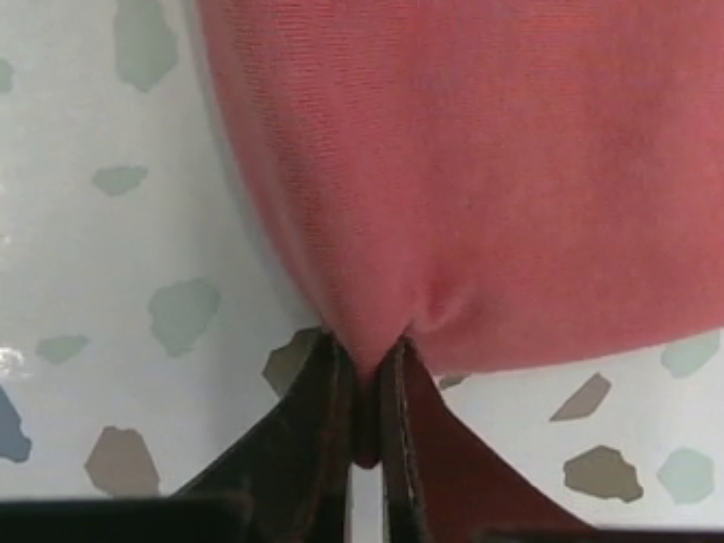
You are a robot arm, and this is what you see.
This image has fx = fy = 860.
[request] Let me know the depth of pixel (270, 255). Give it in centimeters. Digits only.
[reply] 14.8
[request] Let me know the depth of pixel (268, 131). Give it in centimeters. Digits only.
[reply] 13.1
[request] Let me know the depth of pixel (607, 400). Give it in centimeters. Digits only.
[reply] 17.2
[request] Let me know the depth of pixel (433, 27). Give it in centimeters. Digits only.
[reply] 13.5
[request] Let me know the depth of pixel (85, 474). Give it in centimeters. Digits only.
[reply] 15.5
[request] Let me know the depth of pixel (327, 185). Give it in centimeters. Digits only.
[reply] 13.3
